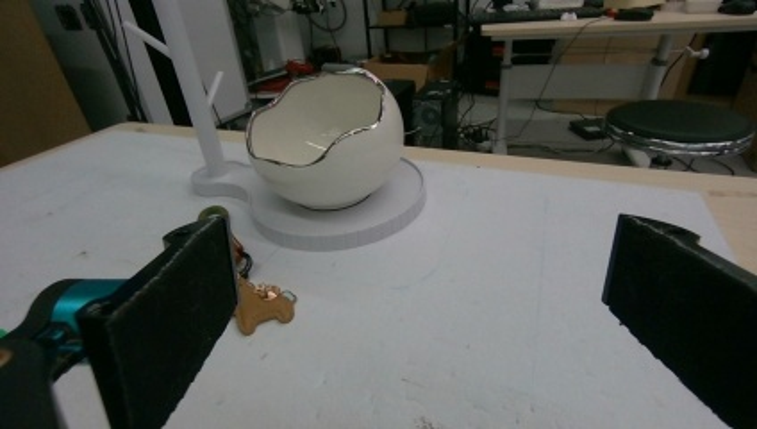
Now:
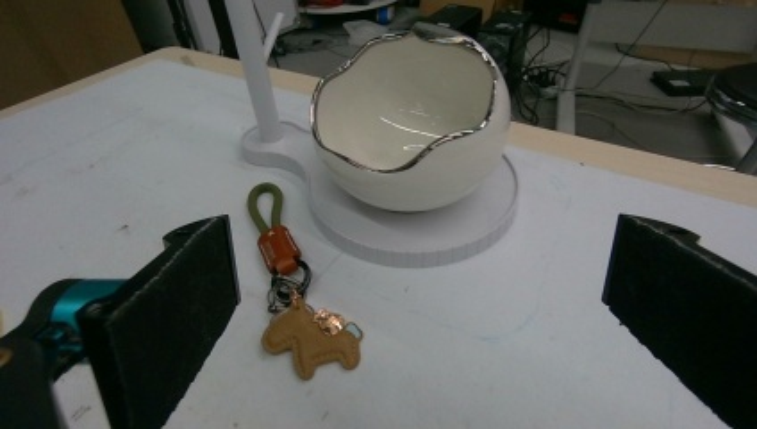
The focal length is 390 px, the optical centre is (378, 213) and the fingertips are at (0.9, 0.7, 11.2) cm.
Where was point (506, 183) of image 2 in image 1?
[413, 181]
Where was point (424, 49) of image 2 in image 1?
[331, 82]
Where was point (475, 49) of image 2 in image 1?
[368, 76]
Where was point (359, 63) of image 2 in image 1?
[285, 99]
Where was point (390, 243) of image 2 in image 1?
[318, 231]
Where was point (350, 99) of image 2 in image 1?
[280, 127]
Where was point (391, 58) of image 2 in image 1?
[310, 93]
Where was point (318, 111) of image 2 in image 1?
[252, 135]
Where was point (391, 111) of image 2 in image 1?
[315, 136]
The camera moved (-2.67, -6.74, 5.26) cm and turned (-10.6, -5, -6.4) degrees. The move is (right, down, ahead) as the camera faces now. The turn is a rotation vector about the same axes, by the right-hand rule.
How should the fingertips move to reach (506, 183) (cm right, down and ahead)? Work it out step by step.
Same point in image 1: (413, 181)
Lens distortion: small
With the camera's turn undone = (413, 181) rotated by (10.6, 5, 6.4) degrees = (457, 112)
Shift in y = 112 - 183 = -71 px
Pixels from centre = 112 - 213 = -101 px
Depth = (focal length * move down - pixels from centre * move ahead) / shift = (390 * (-6.74) - (-101) * 5.26) / (-71) = (-2628.6 - (-531.26)) / (-71) = -2097.34 / (-71) = 29.5 cm
Right of the camera = (x - centre x) * depth / focal length = (506 - 378) * 29.5 / 390 = 9.7 cm
Down from the camera = (y - centre y) * depth / focal length = (183 - 213) * 29.5 / 390 = -2.3 cm
From the fingertips = (right, down, depth) - fingertips = (9.7, -2.3, 29.5) - (0.9, 0.7, 11.2) = (8.8, -3.0, 18.3) cm
Would closing now pinch that exact spot? no
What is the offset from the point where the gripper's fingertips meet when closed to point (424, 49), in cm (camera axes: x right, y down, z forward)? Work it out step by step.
Same point in image 1: (331, 82)
Lens distortion: small
With the camera's turn undone = (331, 82) rotated by (10.6, 5, 6.4) degrees = (383, -7)
Shift in y = -7 - 49 = -56 px
Pixels from centre = -7 - 213 = -220 px
Depth = (focal length * move down - pixels from centre * move ahead) / shift = (390 * (-6.74) - (-220) * 5.26) / (-56) = (-2628.6 - (-1157.2)) / (-56) = -1471.4 / (-56) = 26.3 cm
Right of the camera = (x - centre x) * depth / focal length = (424 - 378) * 26.3 / 390 = 3.1 cm
Down from the camera = (y - centre y) * depth / focal length = (49 - 213) * 26.3 / 390 = -11.1 cm
From the fingertips = (right, down, depth) - fingertips = (3.1, -11.1, 26.3) - (0.9, 0.7, 11.2) = (2.2, -11.8, 15.1) cm
Would closing now pinch that exact spot? no
